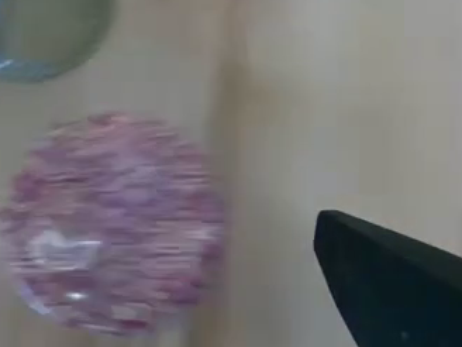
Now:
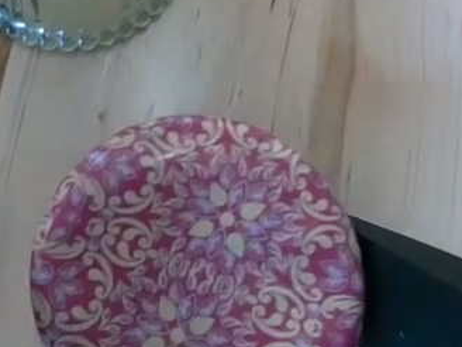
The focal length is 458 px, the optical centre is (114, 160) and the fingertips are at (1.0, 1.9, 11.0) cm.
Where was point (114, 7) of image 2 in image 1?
[60, 45]
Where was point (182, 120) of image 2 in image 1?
[108, 117]
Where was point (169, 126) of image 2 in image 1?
[99, 121]
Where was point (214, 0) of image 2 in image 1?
[137, 37]
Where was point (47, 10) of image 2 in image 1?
[11, 48]
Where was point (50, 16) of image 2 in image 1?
[13, 52]
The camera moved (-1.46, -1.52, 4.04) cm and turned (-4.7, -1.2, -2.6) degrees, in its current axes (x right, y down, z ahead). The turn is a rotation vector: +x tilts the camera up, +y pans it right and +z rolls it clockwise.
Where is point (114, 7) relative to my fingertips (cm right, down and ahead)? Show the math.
Same point in image 1: (60, 45)
Lens distortion: small
Corrected for the turn = (60, 45) rotated by (4.7, 1.2, 2.6) degrees = (75, 2)
Parallax in x = 75 − 114 = -39 px
Pixels from centre = 75 − 114 = -39 px
Depth = (focal length × move right − pixels from centre × move ahead) ÷ parallax = (458 × (-1.46) − (-39) × 4.04) ÷ (-39) = (-668.68 − (-157.56)) ÷ (-39) = -511.12 ÷ (-39) = 13.1 cm
Right of the camera = (x − centre x) × depth ÷ focal length = (114 − 114) × 13.1 ÷ 458 = 0.0 cm
Down from the camera = (y − centre y) × depth ÷ focal length = (7 − 160) × 13.1 ÷ 458 = -4.4 cm
From the fingertips = (right, down, depth) − fingertips = (0.0, -4.4, 13.1) − (1.0, 1.9, 11.0) = (-1.0, -6.3, 2.1) cm
Is that point where the fingertips would close? no
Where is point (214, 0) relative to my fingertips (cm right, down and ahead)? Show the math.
Same point in image 1: (137, 37)
Lens distortion: small
Corrected for the turn = (137, 37) rotated by (4.7, 1.2, 2.6) degrees = (154, -3)
Parallax in x = 154 − 214 = -60 px
Pixels from centre = 154 − 114 = 40 px
Depth = (focal length × move right − pixels from centre × move ahead) ÷ parallax = (458 × (-1.46) − 40 × 4.04) ÷ (-60) = (-668.68 − 161.6) ÷ (-60) = -830.28 ÷ (-60) = 13.8 cm
Right of the camera = (x − centre x) × depth ÷ focal length = (214 − 114) × 13.8 ÷ 458 = 3.0 cm
Down from the camera = (y − centre y) × depth ÷ focal length = (0 − 160) × 13.8 ÷ 458 = -4.8 cm
From the fingertips = (right, down, depth) − fingertips = (3.0, -4.8, 13.8) − (1.0, 1.9, 11.0) = (2.0, -6.7, 2.8) cm
Is that point where the fingertips would close? no
